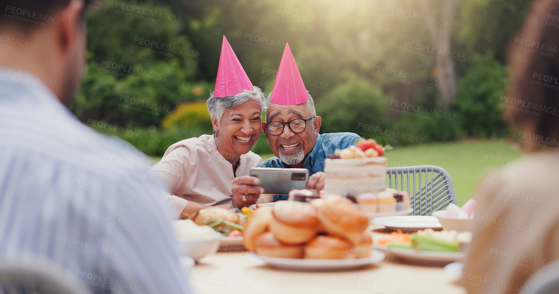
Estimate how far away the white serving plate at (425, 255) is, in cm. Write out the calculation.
Edges: (374, 248), (464, 256)
Physical size ≈ 31.0 cm
Size in the image = √((464 − 374)² + (256 − 248)²) = 90 px
Focal length ≈ 460 px
Distance = focal length × physical size ÷ size in the image = 460 × 31.0 ÷ 90 = 158.4 cm
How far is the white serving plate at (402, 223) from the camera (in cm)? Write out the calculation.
Edges: (372, 223), (440, 223)
Physical size ≈ 33.1 cm
Size in the image = 440 − 372 = 68 px
Distance = focal length × physical size ÷ size in the image = 460 × 33.1 ÷ 68 = 223.9 cm
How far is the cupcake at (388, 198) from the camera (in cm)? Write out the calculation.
Edges: (387, 187), (387, 211)
Physical size ≈ 11.0 cm
Size in the image = 211 − 187 = 24 px
Distance = focal length × physical size ÷ size in the image = 460 × 11.0 ÷ 24 = 210.8 cm
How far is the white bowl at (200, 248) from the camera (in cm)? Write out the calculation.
Edges: (181, 248), (220, 244)
Physical size ≈ 14.0 cm
Size in the image = √((220 − 181)² + (248 − 244)²) = 39 px
Distance = focal length × physical size ÷ size in the image = 460 × 14.0 ÷ 39 = 165.1 cm
